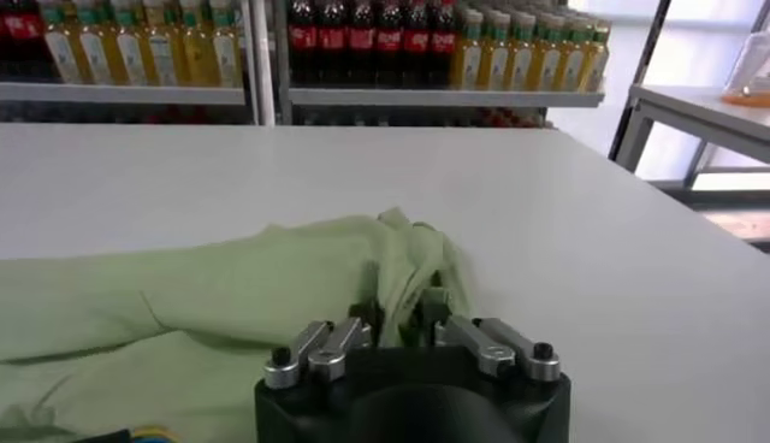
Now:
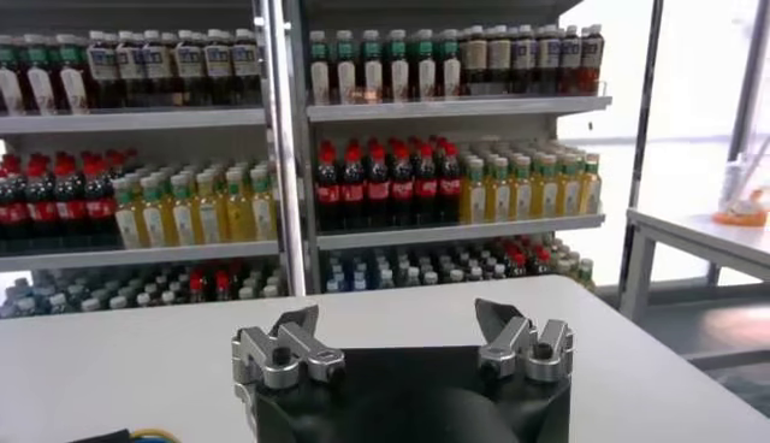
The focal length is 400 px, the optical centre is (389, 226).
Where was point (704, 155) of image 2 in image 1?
[716, 47]
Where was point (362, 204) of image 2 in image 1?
[342, 53]
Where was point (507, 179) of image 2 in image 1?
[506, 41]
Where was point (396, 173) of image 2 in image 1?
[382, 20]
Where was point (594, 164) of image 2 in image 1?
[605, 32]
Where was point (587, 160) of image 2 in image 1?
[598, 27]
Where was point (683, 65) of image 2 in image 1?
out of view
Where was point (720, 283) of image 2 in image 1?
[695, 187]
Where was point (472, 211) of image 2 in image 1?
[463, 74]
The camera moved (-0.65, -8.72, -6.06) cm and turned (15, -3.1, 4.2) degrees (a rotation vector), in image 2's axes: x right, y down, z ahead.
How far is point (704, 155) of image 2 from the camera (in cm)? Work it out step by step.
Same point in image 1: (716, 47)
Lens distortion: small
With the camera's turn undone = (716, 47) rotated by (-15, 3.1, -4.2) degrees = (713, 134)
Parallax in y = 134 - 155 = -21 px
Pixels from centre = 134 - 226 = -92 px
Depth = (focal length * move down - pixels from centre * move ahead) / parallax = (400 * (-8.72) - (-92) * (-6.06)) / (-21) = (-3488 - 557.52) / (-21) = -4045.52 / (-21) = 192.6 cm
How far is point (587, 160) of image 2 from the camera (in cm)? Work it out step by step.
Same point in image 1: (598, 27)
Lens distortion: small
With the camera's turn undone = (598, 27) rotated by (-15, 3.1, -4.2) degrees = (595, 127)
Parallax in y = 127 - 160 = -33 px
Pixels from centre = 127 - 226 = -99 px
Depth = (focal length * move down - pixels from centre * move ahead) / parallax = (400 * (-8.72) - (-99) * (-6.06)) / (-33) = (-3488 - 599.94) / (-33) = -4087.94 / (-33) = 123.9 cm
